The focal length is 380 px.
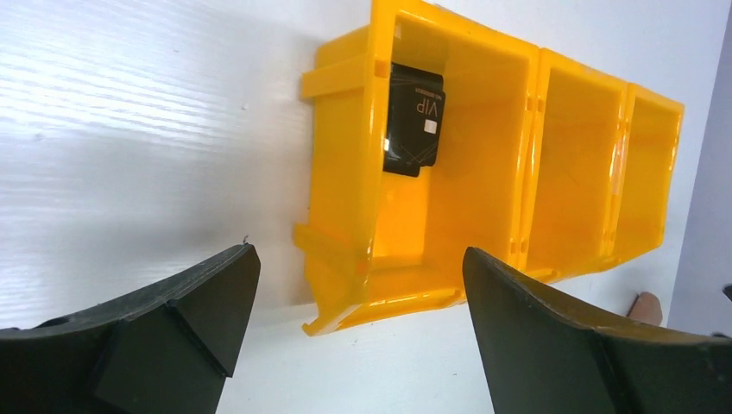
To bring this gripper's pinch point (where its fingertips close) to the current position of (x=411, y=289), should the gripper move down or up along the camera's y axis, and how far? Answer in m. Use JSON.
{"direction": "down", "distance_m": 0.035}

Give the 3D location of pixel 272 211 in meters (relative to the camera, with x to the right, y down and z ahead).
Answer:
(-0.059, 0.000, 0.225)

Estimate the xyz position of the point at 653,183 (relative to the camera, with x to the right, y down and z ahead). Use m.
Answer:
(0.278, -0.028, 0.366)

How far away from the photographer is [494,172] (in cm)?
23.9

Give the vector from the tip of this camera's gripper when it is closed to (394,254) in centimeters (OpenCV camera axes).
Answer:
(2.2, 1.6, 13.0)

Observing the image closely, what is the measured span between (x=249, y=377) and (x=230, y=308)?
0.135 m

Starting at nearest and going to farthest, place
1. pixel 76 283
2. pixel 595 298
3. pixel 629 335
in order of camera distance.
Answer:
pixel 629 335 → pixel 76 283 → pixel 595 298

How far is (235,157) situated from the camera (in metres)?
0.208

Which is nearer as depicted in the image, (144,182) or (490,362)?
(490,362)

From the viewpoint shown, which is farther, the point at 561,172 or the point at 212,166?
the point at 561,172

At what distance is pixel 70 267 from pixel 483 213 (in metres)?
0.228

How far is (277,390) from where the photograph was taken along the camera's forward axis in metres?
0.243

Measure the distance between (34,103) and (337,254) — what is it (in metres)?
0.147

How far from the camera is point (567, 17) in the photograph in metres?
0.359

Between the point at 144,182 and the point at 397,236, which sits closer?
the point at 144,182

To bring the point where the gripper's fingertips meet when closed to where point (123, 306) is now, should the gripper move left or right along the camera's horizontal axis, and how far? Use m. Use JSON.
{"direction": "left", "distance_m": 0.051}

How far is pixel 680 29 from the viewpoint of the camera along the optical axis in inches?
19.85

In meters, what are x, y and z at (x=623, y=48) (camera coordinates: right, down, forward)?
(0.292, -0.188, 0.428)

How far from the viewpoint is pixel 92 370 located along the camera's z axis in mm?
63

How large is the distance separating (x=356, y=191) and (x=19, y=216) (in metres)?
0.147

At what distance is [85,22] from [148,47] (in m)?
0.024

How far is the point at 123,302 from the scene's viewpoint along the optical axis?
0.286 ft

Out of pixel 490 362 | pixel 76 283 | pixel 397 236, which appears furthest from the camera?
pixel 397 236

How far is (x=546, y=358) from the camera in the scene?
7.6 centimetres

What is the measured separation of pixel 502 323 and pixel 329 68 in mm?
149

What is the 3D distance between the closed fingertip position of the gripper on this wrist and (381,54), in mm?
85

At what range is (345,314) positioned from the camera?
19.1 centimetres
